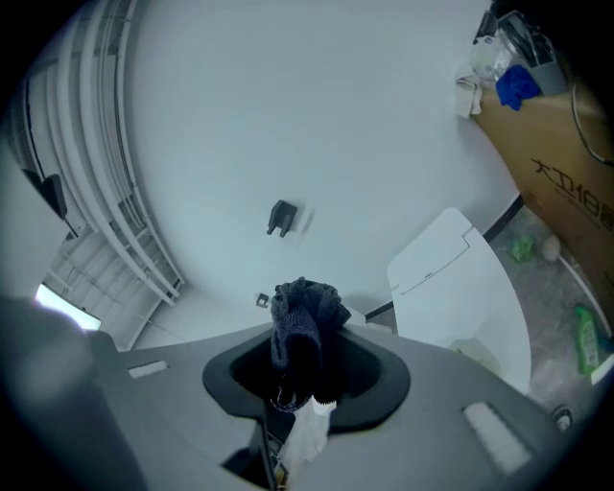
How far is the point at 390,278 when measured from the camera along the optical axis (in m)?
0.607

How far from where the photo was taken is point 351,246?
791mm

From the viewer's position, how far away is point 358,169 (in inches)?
20.23

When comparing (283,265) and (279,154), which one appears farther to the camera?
(283,265)

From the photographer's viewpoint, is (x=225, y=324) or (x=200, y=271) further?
(x=225, y=324)

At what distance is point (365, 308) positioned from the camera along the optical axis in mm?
1218

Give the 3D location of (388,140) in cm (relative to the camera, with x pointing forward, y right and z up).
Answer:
(40.9, 29.1, 39.6)

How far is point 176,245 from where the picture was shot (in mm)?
1371

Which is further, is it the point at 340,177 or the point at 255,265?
the point at 255,265

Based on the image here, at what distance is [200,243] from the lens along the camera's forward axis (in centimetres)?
116.0

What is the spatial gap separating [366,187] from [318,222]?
0.292 meters

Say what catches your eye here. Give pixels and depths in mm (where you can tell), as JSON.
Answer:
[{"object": "cloth", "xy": [305, 316], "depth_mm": 87}, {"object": "green bottle", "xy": [585, 336]}]

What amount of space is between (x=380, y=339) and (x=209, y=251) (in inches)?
59.04

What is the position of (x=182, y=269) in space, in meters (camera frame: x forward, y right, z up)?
(1.828, -1.939, -0.314)

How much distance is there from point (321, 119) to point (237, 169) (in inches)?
17.85

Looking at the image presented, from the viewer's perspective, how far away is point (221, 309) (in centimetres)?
223.7

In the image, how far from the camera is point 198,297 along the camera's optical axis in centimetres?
219.2

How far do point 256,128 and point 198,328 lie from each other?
2.821 metres
